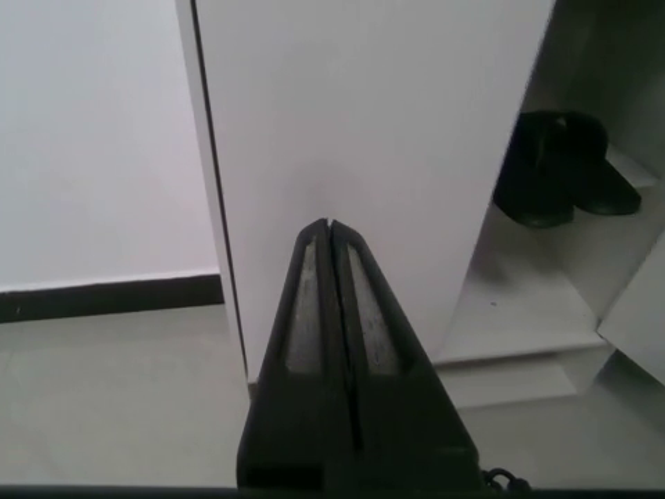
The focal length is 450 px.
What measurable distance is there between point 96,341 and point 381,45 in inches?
22.77

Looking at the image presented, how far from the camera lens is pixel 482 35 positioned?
0.896ft

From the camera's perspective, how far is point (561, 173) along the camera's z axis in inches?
17.26

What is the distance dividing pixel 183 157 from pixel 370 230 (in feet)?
0.968

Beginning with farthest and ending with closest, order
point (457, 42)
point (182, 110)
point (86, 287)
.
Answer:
point (86, 287) > point (182, 110) > point (457, 42)

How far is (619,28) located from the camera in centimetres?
49.4

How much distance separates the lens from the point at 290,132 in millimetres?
284

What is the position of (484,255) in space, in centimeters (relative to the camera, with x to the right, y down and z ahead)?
(20.3, 0.9, 63.3)

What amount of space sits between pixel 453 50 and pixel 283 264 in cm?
18.5

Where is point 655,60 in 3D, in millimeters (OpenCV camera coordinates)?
(302, -177, 456)

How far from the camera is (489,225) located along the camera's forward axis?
0.683 m

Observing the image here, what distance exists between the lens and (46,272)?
60.8 cm

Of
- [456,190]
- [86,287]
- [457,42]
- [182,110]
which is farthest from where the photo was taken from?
[86,287]

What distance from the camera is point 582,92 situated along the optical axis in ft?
1.815

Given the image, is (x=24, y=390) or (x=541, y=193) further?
(x=24, y=390)

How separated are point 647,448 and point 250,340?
0.502 metres

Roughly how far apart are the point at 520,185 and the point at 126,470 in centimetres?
51.7

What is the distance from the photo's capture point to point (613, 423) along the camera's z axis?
1.947ft

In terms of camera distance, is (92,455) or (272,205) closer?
(272,205)

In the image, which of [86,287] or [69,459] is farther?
[86,287]

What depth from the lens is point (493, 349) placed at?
51.8 cm

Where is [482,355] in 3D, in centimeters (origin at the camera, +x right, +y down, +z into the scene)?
(16.3, 11.6, 51.2)

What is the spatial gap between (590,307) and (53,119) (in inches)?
25.72
